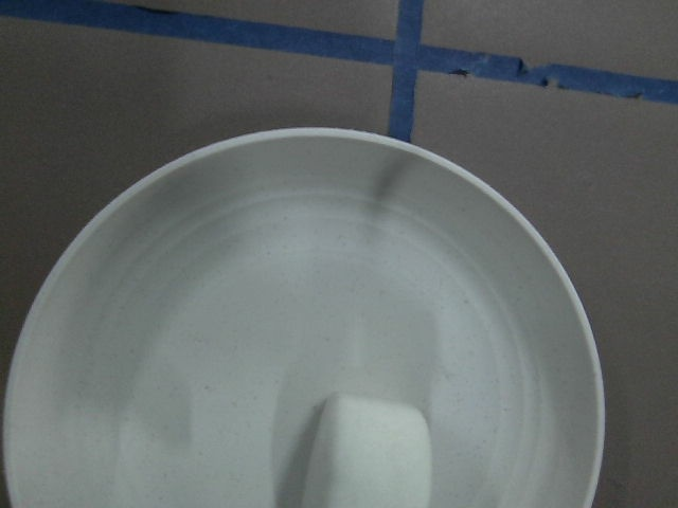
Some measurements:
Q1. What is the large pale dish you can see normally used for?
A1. It is normally used for holding or serving food.

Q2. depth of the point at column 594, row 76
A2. 22.1 cm

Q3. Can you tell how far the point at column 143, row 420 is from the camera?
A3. 20.2 cm

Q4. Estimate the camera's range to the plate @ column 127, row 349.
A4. 19.9 cm

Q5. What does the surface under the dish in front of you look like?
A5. It is a plain grey-brown surface marked with strips of blue tape.

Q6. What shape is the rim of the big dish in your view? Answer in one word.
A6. Round

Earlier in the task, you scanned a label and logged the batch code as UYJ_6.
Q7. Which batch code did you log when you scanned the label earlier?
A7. The batch code I logged was UYJ_6.

